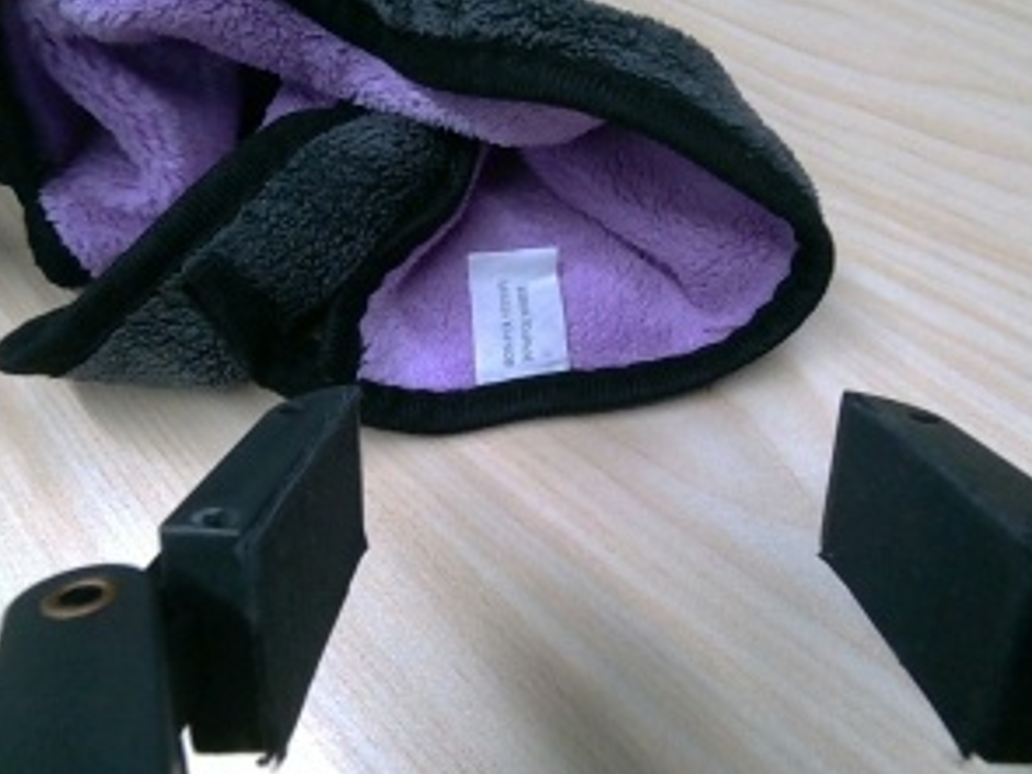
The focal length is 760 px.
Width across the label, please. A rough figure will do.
2 cm

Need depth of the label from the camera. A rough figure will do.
17 cm

